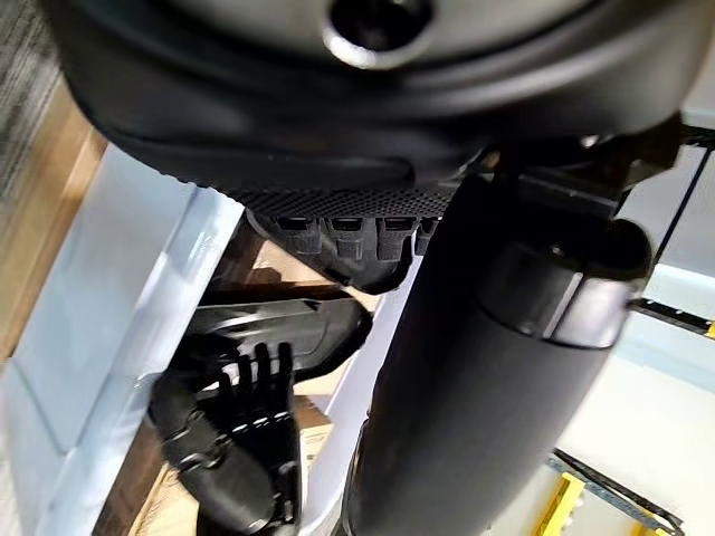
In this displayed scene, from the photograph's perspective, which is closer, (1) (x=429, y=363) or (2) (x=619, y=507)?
(1) (x=429, y=363)

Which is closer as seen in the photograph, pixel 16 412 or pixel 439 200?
pixel 439 200

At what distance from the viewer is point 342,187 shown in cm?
6.4

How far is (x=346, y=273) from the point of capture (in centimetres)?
40.4

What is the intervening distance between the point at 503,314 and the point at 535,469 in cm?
3.9

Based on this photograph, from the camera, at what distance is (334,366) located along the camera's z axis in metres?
0.480

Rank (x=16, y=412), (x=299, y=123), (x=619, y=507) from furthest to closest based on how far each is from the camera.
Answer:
(x=619, y=507) → (x=16, y=412) → (x=299, y=123)

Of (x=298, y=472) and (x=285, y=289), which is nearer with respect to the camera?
(x=298, y=472)

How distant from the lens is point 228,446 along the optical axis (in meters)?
0.224

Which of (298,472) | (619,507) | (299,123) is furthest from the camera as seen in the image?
(619,507)

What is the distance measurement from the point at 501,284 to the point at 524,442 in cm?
3.2

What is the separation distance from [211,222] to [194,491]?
0.168 m

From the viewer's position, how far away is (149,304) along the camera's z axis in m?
0.217

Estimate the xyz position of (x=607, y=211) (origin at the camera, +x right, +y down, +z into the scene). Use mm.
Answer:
(36, -11, 52)

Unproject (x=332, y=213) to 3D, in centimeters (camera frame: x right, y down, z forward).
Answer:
(-1.3, -2.0, 9.6)

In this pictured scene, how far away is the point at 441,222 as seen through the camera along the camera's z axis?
0.062 m

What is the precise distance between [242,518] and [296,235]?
20.5cm

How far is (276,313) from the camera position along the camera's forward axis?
359mm

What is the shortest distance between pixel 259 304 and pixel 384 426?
29.2cm

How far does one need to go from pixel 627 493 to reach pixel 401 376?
1894mm

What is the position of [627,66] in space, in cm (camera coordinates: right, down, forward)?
(2.9, -2.5, 3.8)

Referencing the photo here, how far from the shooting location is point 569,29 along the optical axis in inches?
1.43

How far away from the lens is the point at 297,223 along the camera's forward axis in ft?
0.418
